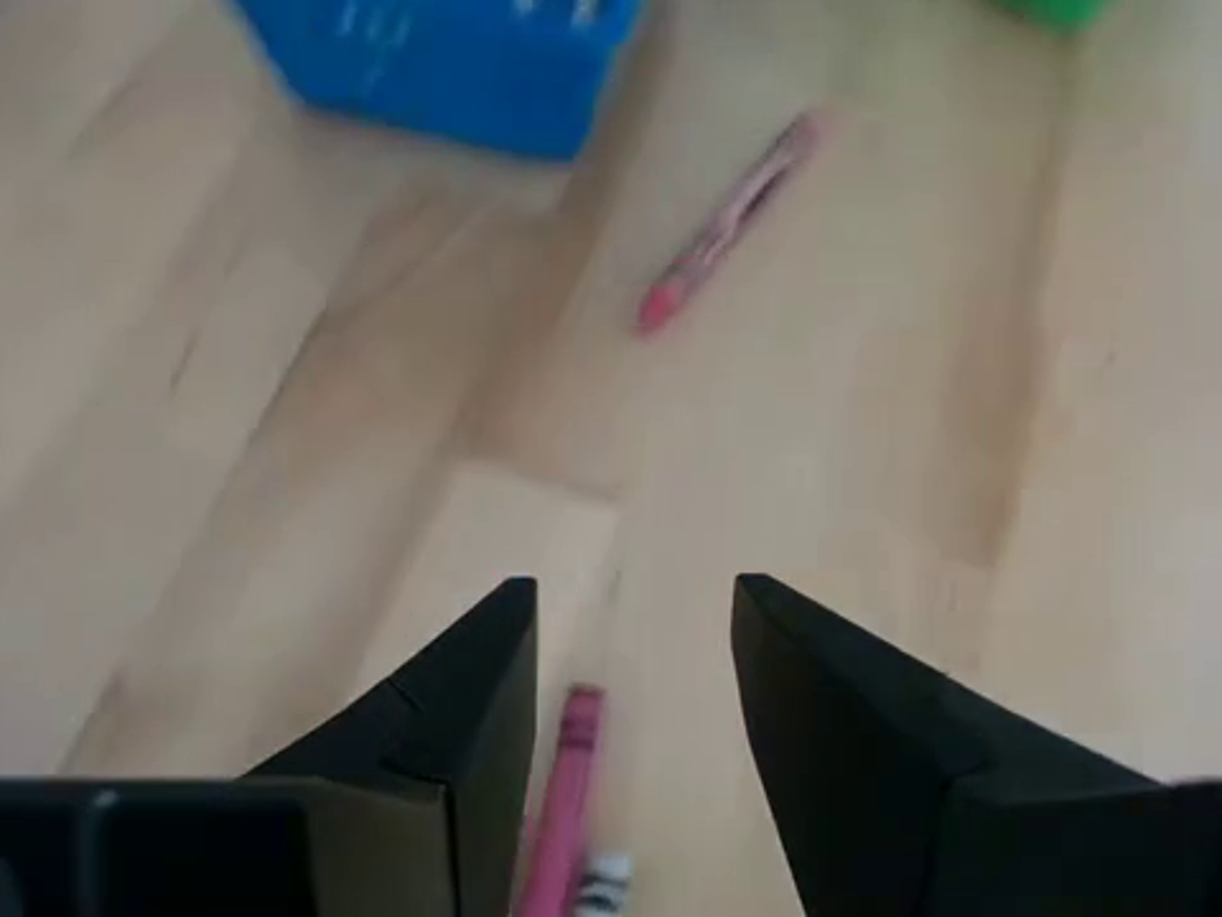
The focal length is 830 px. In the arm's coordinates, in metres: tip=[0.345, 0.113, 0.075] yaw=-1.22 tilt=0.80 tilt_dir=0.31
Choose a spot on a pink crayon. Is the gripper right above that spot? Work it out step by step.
Pink crayon: pixel (558, 852)
Where the gripper would land: (599, 701)
Error right in the picture ≈ -0.008 m
Error up in the picture ≈ -0.030 m
Picture right, in the arm's axes = (cos(yaw), sin(yaw)) = (cos(-1.22), sin(-1.22)) = (0.344, -0.939)
Picture up, in the arm's axes = (-sin(yaw), cos(yaw)) = (0.939, 0.344)
Move = error right × picture right + error up × picture up = -0.008 × (0.344, -0.939) + (-0.030) × (0.939, 0.344) = (-0.031, -0.003) m
Target = tip + move = (0.345, 0.113) + (-0.031, -0.003) = (0.314, 0.110) m
Length of the move = √((-0.031)² + (-0.003)²) = 0.031 m
Lined up (within 0.02 m)? 0.031 ≥ 0.02, so no
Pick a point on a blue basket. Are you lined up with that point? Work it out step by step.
Blue basket: pixel (479, 72)
Where the gripper would land: (599, 701)
Error right in the picture ≈ -0.031 m
Error up in the picture ≈ 0.151 m
Picture right, in the arm's axes = (cos(yaw), sin(yaw)) = (cos(-1.22), sin(-1.22)) = (0.344, -0.939)
Picture up, in the arm's axes = (-sin(yaw), cos(yaw)) = (0.939, 0.344)
Move = error right × picture right + error up × picture up = -0.031 × (0.344, -0.939) + 0.151 × (0.939, 0.344) = (0.131, 0.081) m
Target = tip + move = (0.345, 0.113) + (0.131, 0.081) = (0.476, 0.194) m
Length of the move = √(0.131² + 0.081²) = 0.154 m
Lined up (within 0.02 m)? 0.154 ≥ 0.02, so no
